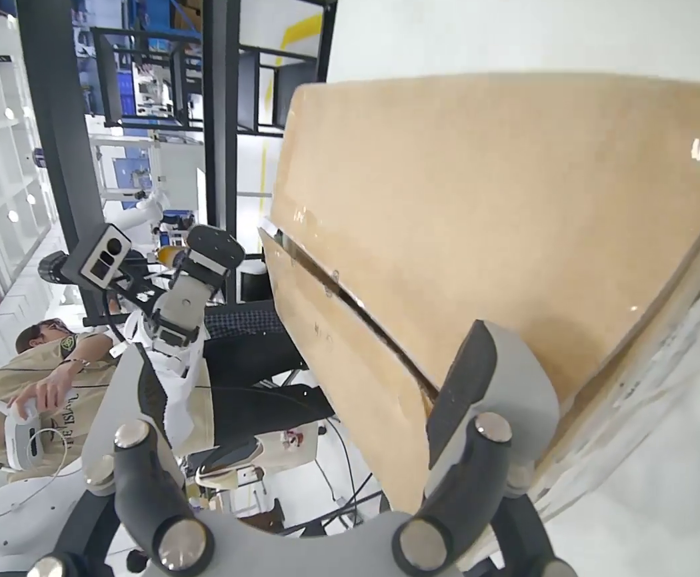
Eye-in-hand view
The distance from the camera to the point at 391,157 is 16.6 cm.
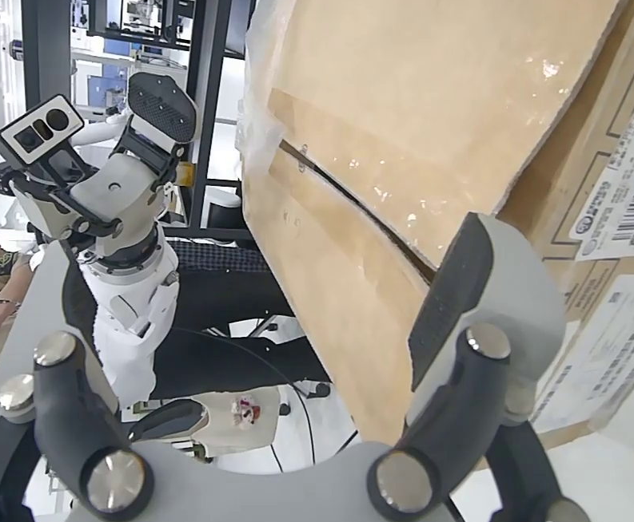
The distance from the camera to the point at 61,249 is 10.2 cm.
